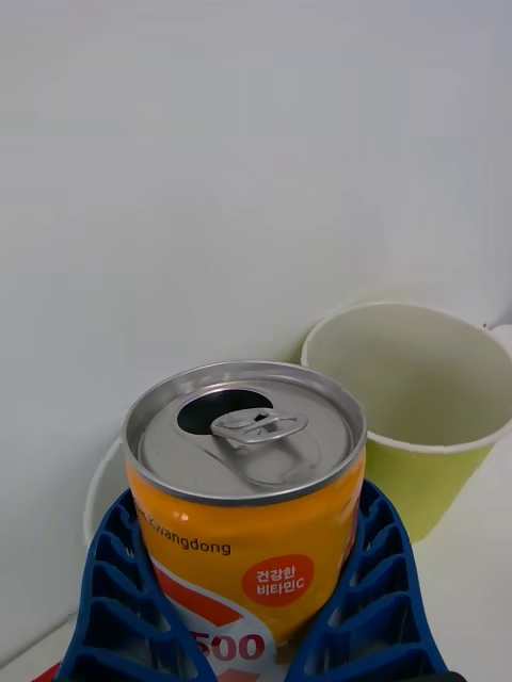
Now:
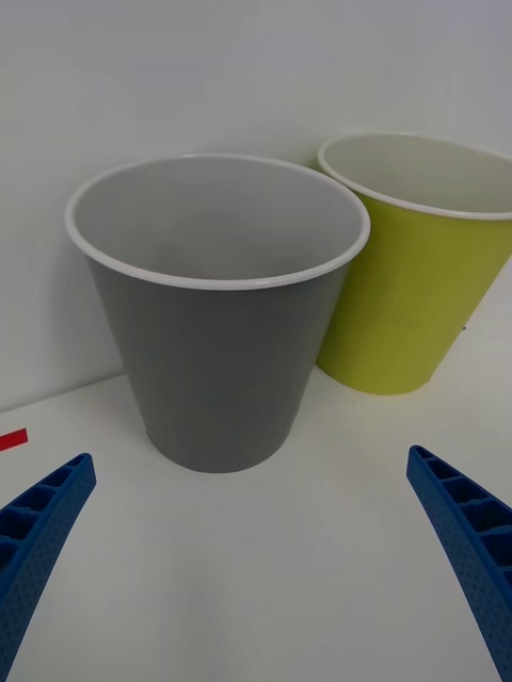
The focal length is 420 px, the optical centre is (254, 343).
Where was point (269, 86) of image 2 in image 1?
[243, 318]
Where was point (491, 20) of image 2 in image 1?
[434, 197]
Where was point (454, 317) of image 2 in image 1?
[450, 492]
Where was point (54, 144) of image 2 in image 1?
[54, 437]
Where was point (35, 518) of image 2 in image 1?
on the gripper
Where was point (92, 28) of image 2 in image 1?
[76, 345]
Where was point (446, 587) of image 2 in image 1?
out of view
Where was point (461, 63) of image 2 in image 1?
[414, 233]
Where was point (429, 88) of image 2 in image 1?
[389, 261]
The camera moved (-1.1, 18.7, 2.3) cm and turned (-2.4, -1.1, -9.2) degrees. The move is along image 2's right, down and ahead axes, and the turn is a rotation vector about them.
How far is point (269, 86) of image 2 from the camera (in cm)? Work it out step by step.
Match in image 1: (243, 318)
Lens distortion: small
Without the rotation = (243, 318) rotated by (2.4, 1.1, 9.2) degrees = (257, 300)
Parallax in y = 300 - 86 = 214 px
Pixels from centre = 300 - 343 = -43 px
Depth = (focal length * move down - pixels from centre * move ahead) / parallax = (420 * 18.7 - (-43) * 2.3) / 214 = (7854 - (-98.9)) / 214 = 7952.9 / 214 = 37.2 cm
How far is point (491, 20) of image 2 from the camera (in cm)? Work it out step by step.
Match in image 1: (434, 197)
Lens distortion: small
Without the rotation = (434, 197) rotated by (2.4, 1.1, 9.2) degrees = (469, 208)
Parallax in y = 208 - 20 = 188 px
Pixels from centre = 208 - 343 = -135 px
Depth = (focal length * move down - pixels from centre * move ahead) / parallax = (420 * 18.7 - (-135) * 2.3) / 188 = (7854 - (-310.5)) / 188 = 8164.5 / 188 = 43.4 cm
